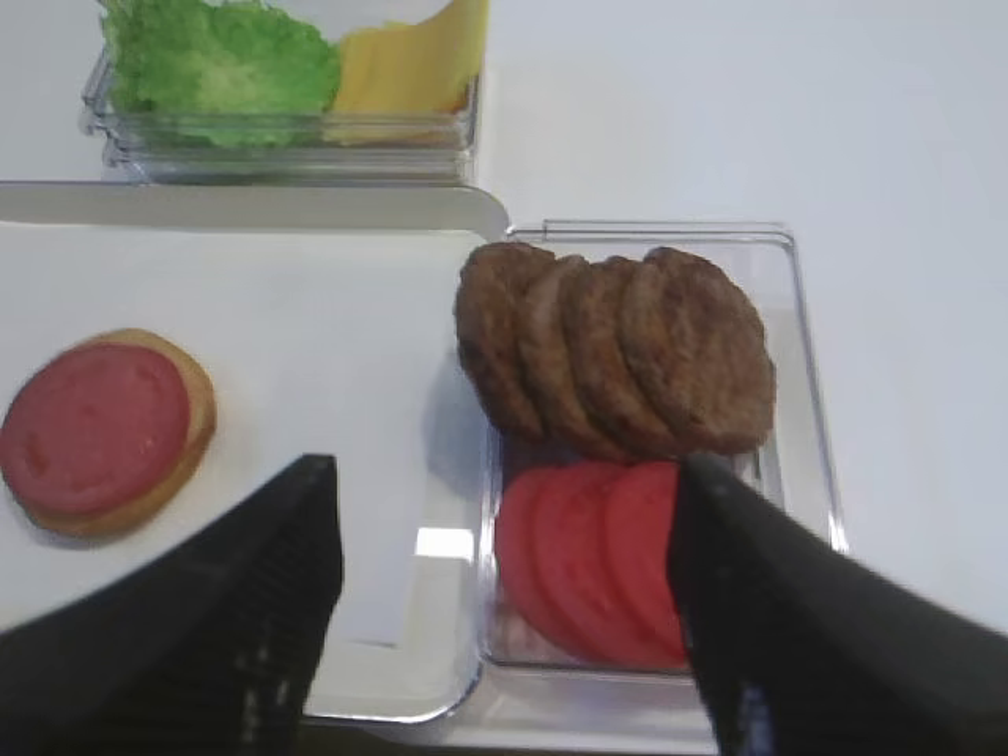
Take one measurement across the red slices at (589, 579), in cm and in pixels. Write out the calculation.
Real size ≈ 7.7 cm
Edge pixels: (584, 462), (593, 661)
Size in pixels = √((593 − 584)² + (661 − 462)²) = 199 px
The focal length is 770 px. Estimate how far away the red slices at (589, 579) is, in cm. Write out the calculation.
Distance from the camera = focal length × real size / size in pixels = 770 × 7.7 / 199 = 29.8 cm
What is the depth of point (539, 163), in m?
0.442
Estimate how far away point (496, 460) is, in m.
0.323
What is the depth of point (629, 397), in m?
0.307
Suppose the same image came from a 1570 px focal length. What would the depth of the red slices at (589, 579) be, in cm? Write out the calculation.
Distance from the camera = focal length × real size / size in pixels = 1570 × 7.7 / 199 = 60.7 cm
